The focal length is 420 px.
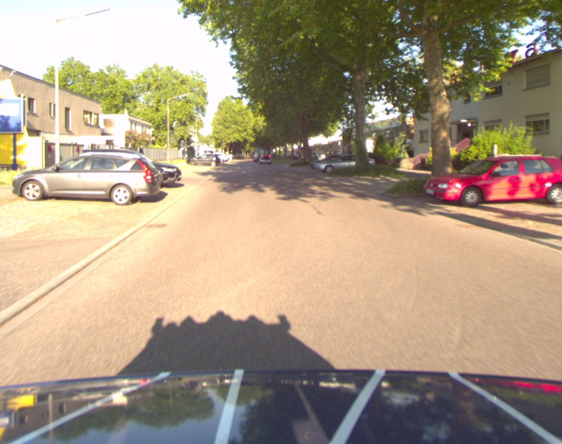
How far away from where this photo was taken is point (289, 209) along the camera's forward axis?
1187cm

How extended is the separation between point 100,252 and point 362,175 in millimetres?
20275

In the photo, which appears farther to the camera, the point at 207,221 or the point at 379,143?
the point at 379,143

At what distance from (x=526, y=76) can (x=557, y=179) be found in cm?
2161

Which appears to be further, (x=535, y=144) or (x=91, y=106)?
(x=91, y=106)

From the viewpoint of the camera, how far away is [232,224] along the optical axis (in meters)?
9.79

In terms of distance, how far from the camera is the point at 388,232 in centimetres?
901

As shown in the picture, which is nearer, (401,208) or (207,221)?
(207,221)

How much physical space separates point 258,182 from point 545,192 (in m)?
11.7

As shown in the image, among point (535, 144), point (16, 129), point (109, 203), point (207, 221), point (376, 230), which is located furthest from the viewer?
point (535, 144)

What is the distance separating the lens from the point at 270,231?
890cm

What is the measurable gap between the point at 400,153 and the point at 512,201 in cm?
2844

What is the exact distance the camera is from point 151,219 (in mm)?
11024

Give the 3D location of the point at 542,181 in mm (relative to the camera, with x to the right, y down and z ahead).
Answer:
(7398, -1254, 12807)

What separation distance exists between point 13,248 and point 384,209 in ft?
30.6

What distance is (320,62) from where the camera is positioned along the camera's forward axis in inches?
1229

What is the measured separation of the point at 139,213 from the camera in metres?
11.7

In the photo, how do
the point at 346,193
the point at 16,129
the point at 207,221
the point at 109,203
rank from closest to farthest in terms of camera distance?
the point at 207,221
the point at 109,203
the point at 346,193
the point at 16,129

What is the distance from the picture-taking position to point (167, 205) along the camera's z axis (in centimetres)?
1348

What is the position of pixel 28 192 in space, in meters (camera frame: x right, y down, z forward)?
(-7.49, -0.87, 11.57)

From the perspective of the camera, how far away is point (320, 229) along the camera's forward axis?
903 centimetres

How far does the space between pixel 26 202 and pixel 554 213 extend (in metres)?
14.4

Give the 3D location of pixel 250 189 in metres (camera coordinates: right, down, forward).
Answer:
(-1.43, -1.46, 17.75)
